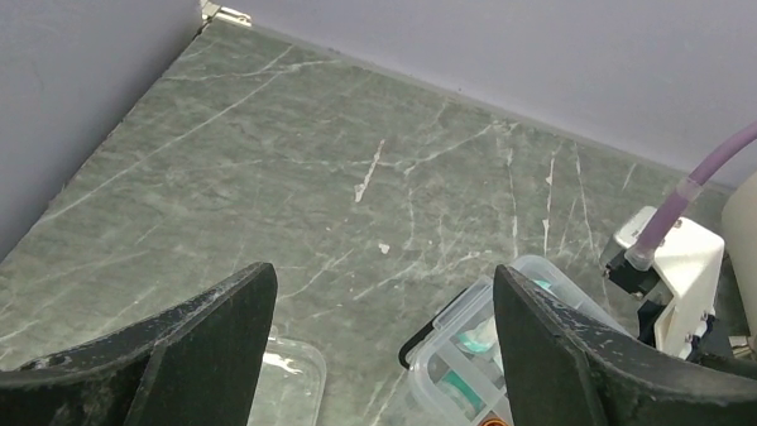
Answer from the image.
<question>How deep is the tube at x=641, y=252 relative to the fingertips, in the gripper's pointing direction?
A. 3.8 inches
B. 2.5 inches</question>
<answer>B.</answer>
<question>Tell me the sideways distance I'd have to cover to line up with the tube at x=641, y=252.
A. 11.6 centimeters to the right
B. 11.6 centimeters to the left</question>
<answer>A.</answer>
